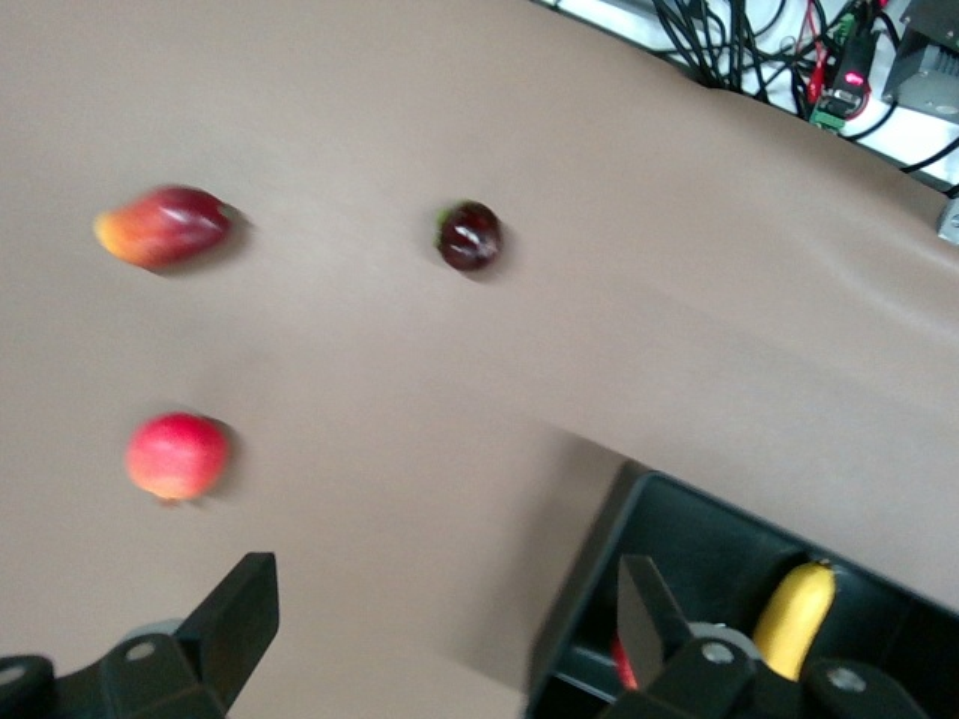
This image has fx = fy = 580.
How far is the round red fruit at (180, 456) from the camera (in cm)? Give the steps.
True size ≈ 8.4 cm
Edges: (131, 435), (222, 474)
Apparent size = sqrt((222 - 131)^2 + (474 - 435)^2) = 99 px
Depth = focal length * true size / apparent size = 580 * 8.4 / 99 = 49.2 cm
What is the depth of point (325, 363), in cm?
56.0
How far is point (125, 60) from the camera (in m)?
0.56
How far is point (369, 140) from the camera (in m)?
0.55
